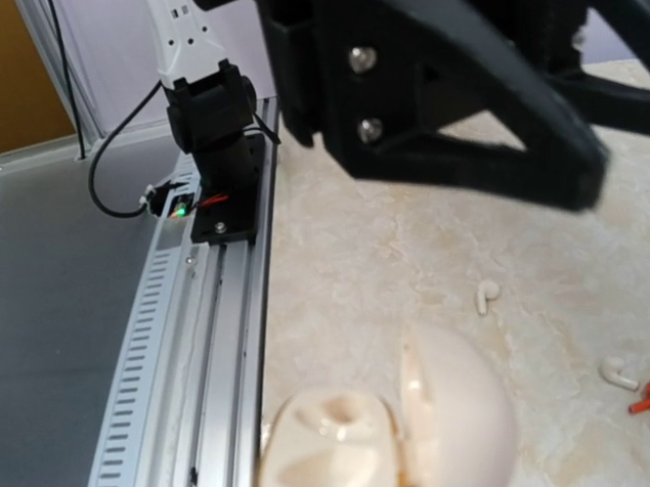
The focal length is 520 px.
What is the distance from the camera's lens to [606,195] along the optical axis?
47.8 cm

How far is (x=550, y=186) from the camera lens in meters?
0.101

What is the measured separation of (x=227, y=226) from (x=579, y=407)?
0.365m

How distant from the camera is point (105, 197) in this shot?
0.640m

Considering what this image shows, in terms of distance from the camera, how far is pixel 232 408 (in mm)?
381

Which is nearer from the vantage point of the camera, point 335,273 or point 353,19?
point 353,19

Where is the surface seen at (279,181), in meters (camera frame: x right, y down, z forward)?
(-0.051, -0.071, 0.593)

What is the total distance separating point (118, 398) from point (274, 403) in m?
0.135

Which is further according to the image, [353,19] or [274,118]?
[274,118]

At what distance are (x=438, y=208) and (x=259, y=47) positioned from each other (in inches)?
14.98

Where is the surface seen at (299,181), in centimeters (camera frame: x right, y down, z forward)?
(-2.9, -7.0, 58.6)

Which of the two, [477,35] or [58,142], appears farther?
[58,142]

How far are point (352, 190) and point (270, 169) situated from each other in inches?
4.51

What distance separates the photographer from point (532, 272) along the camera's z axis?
1.399 ft

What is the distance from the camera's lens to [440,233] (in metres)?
0.483

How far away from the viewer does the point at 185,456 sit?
356mm

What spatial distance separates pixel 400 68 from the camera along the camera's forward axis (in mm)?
129

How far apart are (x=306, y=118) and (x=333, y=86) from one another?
2.2 centimetres

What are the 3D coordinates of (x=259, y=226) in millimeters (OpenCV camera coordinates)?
(-68, -17, 538)

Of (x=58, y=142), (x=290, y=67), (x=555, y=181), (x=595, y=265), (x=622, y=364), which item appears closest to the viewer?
(x=555, y=181)

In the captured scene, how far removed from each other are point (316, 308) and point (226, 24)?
45.7 centimetres

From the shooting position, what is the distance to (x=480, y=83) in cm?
10.2

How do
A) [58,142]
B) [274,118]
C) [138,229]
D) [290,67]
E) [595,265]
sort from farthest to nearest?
[58,142], [274,118], [138,229], [595,265], [290,67]
